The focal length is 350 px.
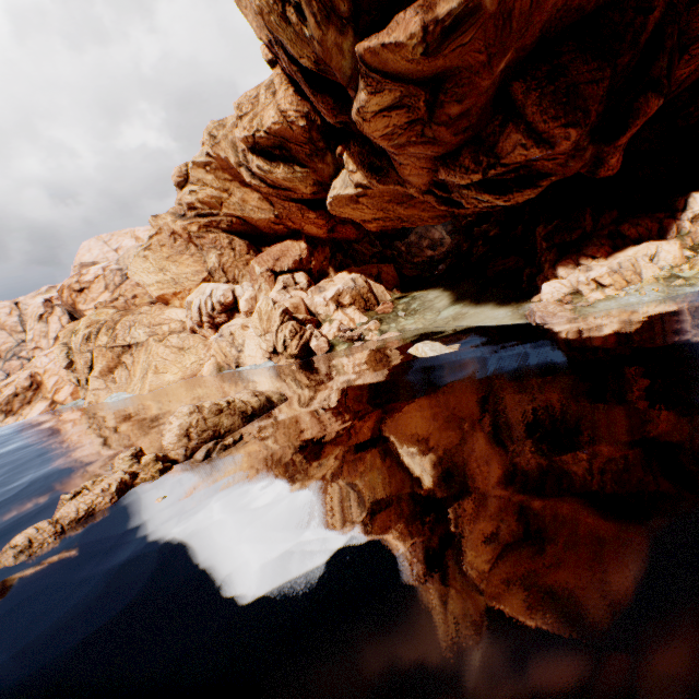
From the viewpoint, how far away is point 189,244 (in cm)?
6097

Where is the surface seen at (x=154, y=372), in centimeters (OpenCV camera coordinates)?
(-3012, 363, 5400)

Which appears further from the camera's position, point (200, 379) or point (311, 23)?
point (200, 379)

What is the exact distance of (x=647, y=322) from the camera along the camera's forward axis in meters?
21.4

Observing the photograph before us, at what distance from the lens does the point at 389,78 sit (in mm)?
20516

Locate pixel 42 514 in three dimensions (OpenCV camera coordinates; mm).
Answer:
(-16123, 8677, 18328)

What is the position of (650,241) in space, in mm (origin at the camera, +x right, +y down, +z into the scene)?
(25250, -9028, 29328)

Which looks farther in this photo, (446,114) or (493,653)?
(446,114)

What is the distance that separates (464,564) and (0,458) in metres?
47.0

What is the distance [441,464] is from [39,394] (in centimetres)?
8183

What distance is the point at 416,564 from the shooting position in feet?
28.7

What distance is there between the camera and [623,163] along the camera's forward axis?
36.4m

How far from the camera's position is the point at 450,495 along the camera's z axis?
1094 centimetres

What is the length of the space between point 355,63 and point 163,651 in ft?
93.0

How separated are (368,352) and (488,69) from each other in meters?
23.6

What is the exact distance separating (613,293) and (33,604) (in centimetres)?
3783

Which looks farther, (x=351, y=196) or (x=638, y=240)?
(x=351, y=196)

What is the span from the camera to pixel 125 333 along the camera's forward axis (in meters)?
60.7

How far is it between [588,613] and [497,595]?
63.2 inches

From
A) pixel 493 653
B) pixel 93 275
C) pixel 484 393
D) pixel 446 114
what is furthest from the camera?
pixel 93 275

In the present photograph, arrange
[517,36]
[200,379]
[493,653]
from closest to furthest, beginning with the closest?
1. [493,653]
2. [517,36]
3. [200,379]

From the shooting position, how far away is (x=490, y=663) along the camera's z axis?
6.23 metres

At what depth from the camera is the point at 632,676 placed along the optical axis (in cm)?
553
